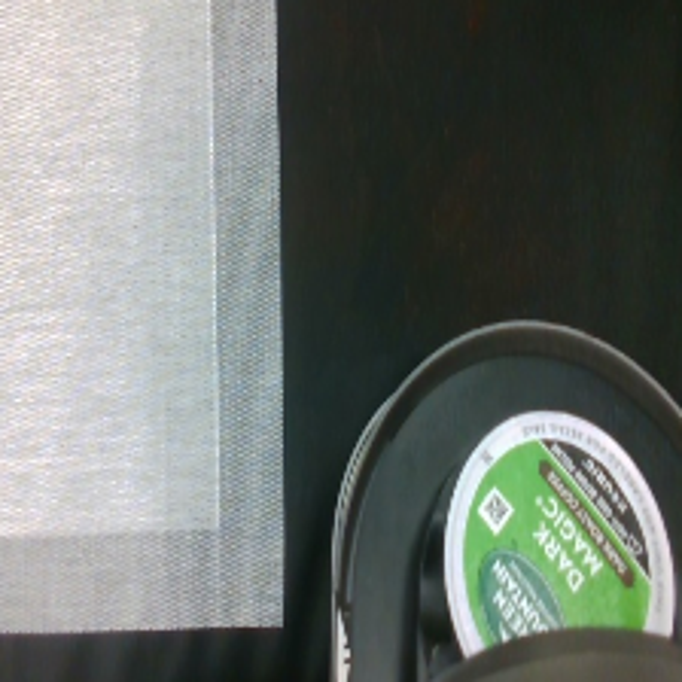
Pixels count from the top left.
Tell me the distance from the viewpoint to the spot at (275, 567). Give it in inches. 18.3
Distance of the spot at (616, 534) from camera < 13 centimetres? no
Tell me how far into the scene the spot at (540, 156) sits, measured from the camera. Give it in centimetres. 45.8
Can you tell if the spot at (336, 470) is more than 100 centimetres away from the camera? no
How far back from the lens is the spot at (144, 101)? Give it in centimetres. 47.8
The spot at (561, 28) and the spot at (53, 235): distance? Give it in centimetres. 33.0
